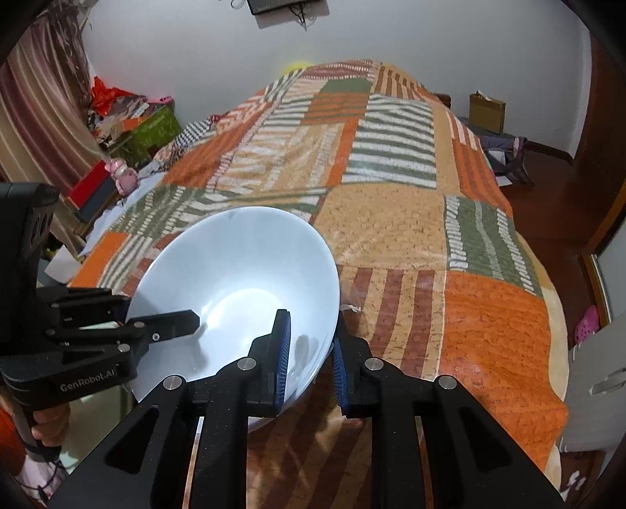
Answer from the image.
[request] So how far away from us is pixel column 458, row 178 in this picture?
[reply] 27.0 centimeters
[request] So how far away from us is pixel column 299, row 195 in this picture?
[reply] 25.9 centimeters
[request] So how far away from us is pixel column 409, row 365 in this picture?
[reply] 11.4 centimeters
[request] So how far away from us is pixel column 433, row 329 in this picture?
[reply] 12.7 centimeters
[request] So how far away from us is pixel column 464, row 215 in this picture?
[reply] 19.4 centimeters
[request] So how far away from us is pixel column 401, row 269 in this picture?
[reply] 17.0 centimeters
